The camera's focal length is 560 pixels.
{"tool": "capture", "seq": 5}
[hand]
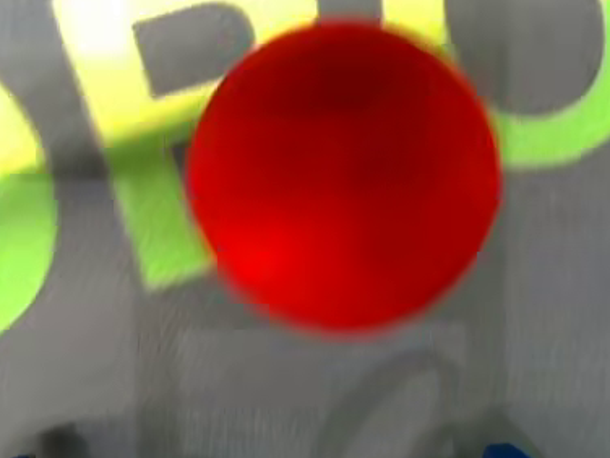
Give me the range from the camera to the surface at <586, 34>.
0.084 m
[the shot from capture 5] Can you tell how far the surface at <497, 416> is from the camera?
0.089 m
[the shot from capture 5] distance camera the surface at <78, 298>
0.083 m
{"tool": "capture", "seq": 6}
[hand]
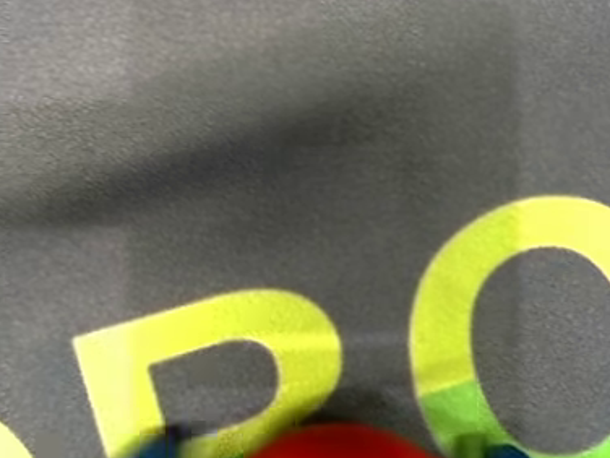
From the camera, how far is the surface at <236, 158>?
0.073 m
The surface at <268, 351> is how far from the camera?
0.074 m
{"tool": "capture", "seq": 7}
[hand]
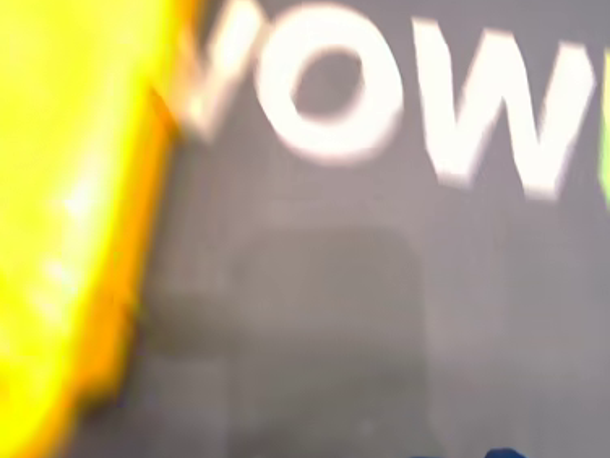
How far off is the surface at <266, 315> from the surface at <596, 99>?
0.122 m
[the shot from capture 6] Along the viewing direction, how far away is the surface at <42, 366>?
0.072 m
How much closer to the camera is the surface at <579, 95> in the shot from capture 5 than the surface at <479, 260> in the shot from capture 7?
0.081 m
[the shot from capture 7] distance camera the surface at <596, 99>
0.174 m
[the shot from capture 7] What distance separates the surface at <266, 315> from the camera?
0.165 m
